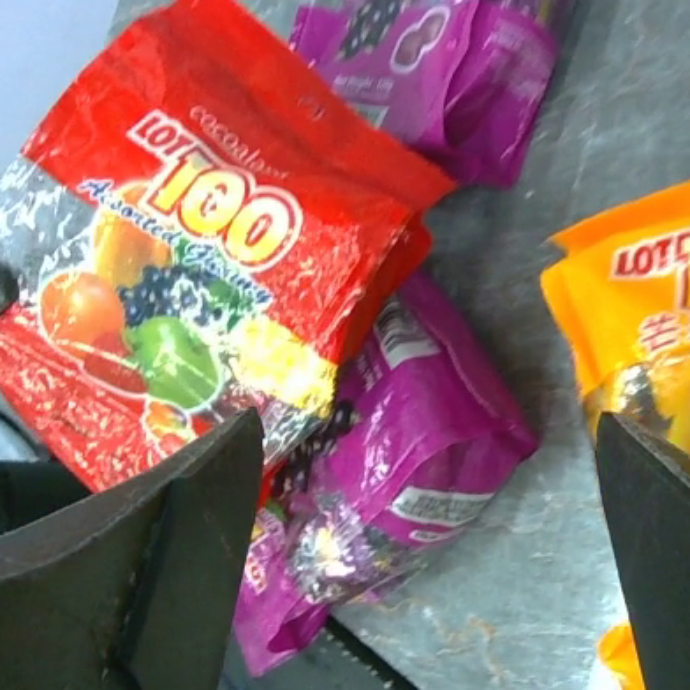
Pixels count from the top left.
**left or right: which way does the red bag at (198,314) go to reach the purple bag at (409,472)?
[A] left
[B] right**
B

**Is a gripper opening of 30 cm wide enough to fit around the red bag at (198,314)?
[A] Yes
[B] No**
A

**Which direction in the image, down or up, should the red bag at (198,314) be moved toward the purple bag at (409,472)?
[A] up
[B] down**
B

